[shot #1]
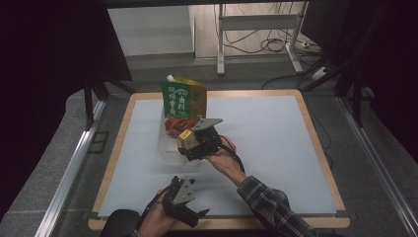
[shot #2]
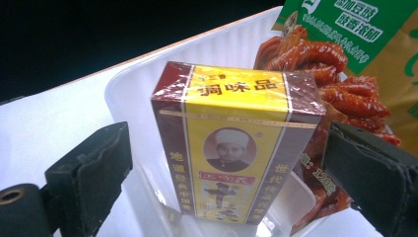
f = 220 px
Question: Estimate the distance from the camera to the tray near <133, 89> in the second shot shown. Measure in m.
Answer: Around 0.163 m.

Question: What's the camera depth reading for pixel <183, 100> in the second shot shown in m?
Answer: Around 0.074 m.

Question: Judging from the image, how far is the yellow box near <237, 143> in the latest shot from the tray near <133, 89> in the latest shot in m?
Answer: Around 0.108 m.

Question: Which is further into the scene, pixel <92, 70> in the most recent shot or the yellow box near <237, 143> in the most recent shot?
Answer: Pixel <92, 70> in the most recent shot.

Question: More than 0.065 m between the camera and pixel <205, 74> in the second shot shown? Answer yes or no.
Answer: Yes.

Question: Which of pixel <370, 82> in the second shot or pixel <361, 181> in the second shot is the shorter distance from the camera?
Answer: Pixel <361, 181> in the second shot.

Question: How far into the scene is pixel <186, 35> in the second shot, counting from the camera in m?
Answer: Around 1.256 m.

